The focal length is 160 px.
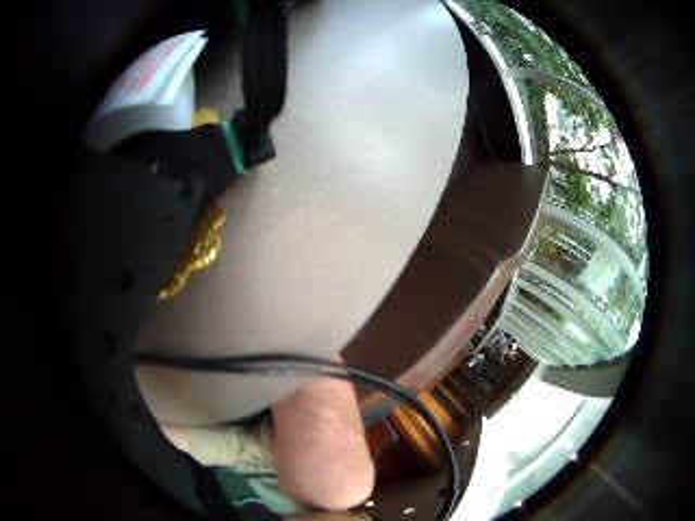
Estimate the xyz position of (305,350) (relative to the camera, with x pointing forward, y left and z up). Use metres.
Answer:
(0.081, 0.027, -0.056)

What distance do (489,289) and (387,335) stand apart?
1.143 ft

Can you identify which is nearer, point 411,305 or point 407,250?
point 407,250

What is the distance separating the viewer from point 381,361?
1.386 ft

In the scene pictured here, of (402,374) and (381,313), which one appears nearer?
(402,374)

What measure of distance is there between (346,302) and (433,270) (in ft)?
1.703

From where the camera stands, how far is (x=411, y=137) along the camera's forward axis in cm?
5.7

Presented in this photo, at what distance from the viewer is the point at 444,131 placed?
0.063 m

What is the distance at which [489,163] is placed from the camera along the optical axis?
2.053 ft

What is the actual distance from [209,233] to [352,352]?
1.828 feet

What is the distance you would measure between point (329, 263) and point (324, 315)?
0.028 metres

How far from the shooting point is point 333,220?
6.0cm

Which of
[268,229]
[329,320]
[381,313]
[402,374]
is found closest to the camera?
[268,229]

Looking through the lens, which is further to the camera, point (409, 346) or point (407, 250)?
point (409, 346)

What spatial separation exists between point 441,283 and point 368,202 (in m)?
0.508

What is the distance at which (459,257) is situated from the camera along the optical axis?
48.4 centimetres

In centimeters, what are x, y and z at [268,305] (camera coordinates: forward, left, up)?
(6.2, 3.5, -2.3)

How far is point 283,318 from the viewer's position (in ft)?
0.219

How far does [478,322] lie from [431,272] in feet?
1.193

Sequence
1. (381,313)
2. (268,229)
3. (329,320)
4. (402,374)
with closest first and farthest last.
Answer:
1. (268,229)
2. (329,320)
3. (402,374)
4. (381,313)

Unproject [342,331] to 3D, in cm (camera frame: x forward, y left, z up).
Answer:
(8.7, 0.6, -4.5)

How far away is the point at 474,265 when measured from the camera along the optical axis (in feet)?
1.426

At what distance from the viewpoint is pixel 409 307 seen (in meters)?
0.489
